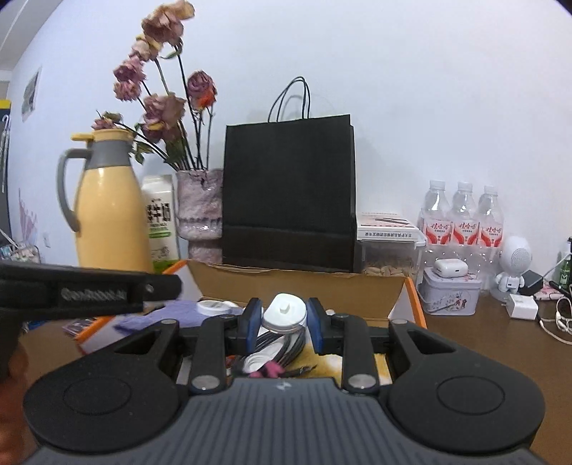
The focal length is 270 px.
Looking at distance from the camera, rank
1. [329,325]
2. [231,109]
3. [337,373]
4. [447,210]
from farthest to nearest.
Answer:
[231,109]
[447,210]
[337,373]
[329,325]

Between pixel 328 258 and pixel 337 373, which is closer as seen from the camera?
pixel 337 373

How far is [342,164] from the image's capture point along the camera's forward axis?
0.413m

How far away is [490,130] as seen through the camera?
39.9 cm

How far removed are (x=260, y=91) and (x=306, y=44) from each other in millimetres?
156

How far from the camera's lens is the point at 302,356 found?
0.717 feet

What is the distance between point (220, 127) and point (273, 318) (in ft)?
1.867

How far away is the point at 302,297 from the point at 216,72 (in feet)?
1.871

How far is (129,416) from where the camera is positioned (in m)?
0.038

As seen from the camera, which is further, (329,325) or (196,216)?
(196,216)

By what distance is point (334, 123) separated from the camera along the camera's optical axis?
40.4 cm

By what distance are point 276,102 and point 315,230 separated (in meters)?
0.274

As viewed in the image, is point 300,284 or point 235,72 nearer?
point 300,284

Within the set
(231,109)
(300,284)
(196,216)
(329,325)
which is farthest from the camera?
(231,109)

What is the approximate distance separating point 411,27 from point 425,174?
34.2 cm

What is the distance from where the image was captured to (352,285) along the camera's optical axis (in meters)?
0.331

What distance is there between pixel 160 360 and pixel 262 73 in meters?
0.624

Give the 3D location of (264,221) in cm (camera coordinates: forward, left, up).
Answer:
(49.0, 3.8, 3.3)

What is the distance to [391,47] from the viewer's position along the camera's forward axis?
1.397 feet

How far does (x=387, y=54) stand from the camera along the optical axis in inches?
17.07

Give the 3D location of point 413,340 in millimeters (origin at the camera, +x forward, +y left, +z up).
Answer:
(78, -43, -34)

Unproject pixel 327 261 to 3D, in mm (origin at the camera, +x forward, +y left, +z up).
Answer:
(459, -73, -38)

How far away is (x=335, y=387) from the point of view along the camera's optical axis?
0.054 metres
